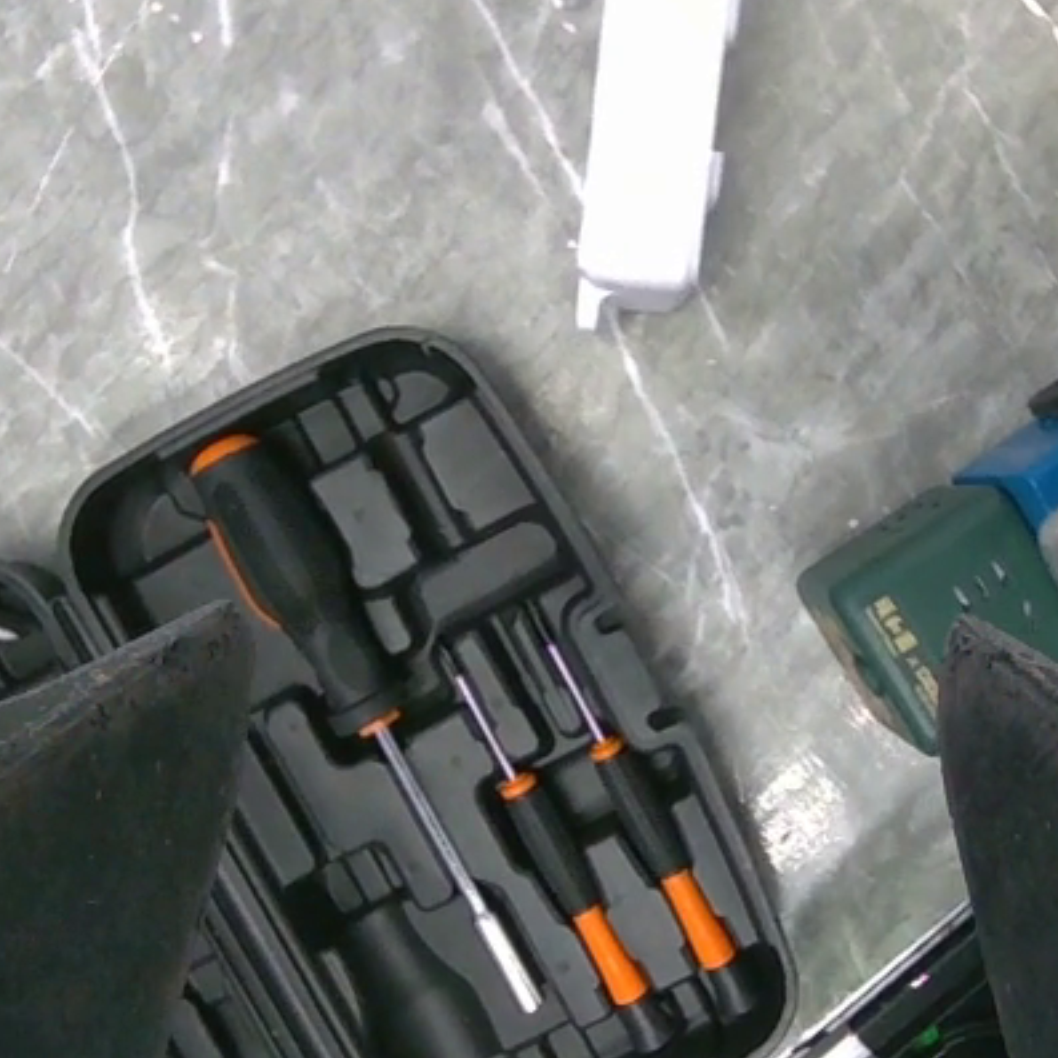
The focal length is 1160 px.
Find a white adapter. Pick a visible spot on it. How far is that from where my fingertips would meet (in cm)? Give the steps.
Where the fingertips would meet: pixel (594, 635), depth ≈ 14.9 cm
White adapter: pixel (672, 1), depth ≈ 28.3 cm
Ahead = object depth − fingertip depth = 28.3 − 14.9 = 13.4 cm
Right of the fingertips ≈ 1.4 cm
Down from the fingertips ≈ -14.0 cm
Straight-line distance = √(ahead² + right² + down²) = √(13.4² + 1.4² + (-14.0)²) = 19.4 cm
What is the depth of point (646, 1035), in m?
0.36
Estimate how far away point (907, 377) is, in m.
0.36
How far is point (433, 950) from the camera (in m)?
0.37
